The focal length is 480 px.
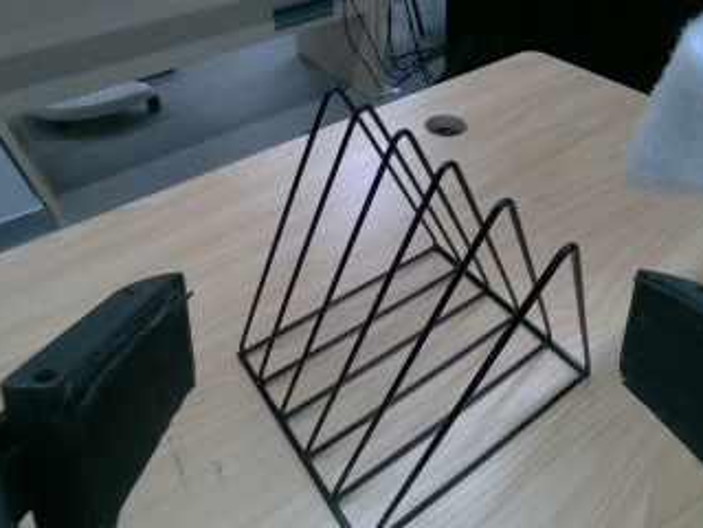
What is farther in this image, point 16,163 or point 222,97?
point 222,97

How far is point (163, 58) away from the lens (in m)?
1.320

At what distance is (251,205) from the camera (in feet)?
1.546

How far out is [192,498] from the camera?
28.5 centimetres

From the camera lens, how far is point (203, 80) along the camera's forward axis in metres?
1.970

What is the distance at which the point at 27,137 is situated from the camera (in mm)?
1487

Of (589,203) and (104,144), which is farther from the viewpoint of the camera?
(104,144)

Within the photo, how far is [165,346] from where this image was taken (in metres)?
0.081

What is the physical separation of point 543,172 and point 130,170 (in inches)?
56.01

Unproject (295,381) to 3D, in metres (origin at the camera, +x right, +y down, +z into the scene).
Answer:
(-0.036, 0.075, 0.306)

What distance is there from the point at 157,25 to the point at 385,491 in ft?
4.448

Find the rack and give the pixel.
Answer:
(416, 320)

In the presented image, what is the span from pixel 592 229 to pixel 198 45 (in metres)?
1.277

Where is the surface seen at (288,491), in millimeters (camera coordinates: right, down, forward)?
(-38, 137, 285)

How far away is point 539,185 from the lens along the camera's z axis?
47.5 cm

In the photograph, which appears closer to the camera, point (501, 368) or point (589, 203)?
point (501, 368)

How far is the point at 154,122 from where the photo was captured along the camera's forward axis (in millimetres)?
1757

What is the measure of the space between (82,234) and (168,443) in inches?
9.65
